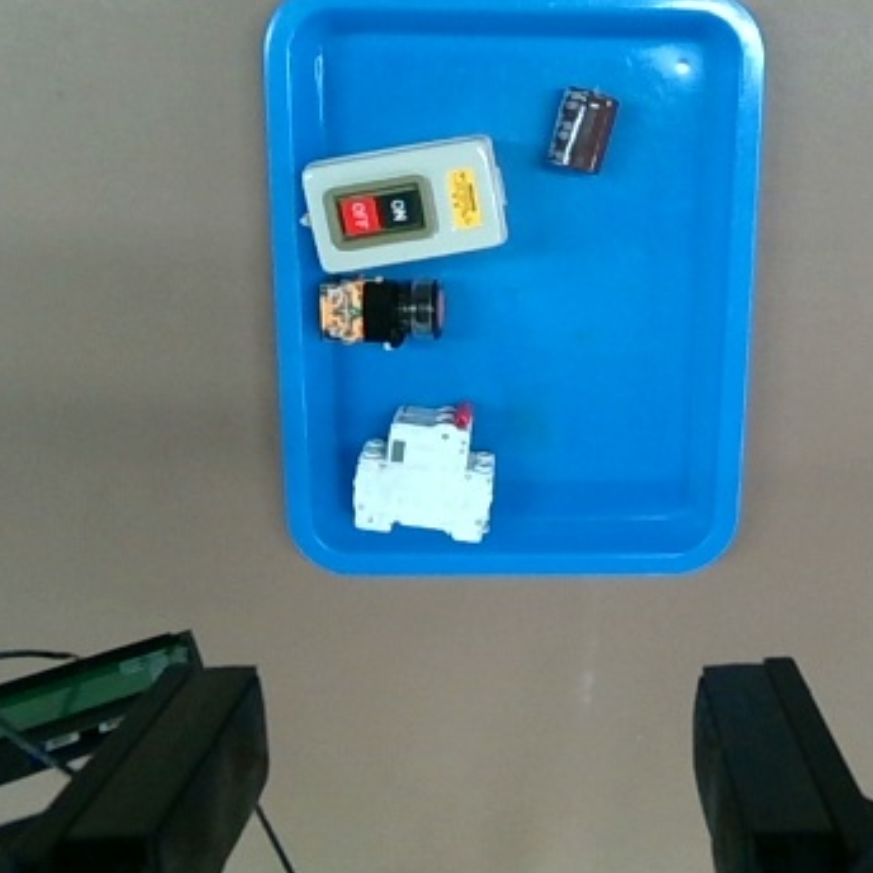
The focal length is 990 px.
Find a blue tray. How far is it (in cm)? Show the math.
Pixel: (595, 343)
Edges: (275, 279), (752, 279)
Apparent size = 752 − 275 = 477 px
Physical size ≈ 26.3 cm
Depth = focal length × physical size ÷ apparent size = 990 × 26.3 ÷ 477 = 54.6 cm
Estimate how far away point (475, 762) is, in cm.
64.7
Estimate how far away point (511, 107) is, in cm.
54.9
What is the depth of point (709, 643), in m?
0.631
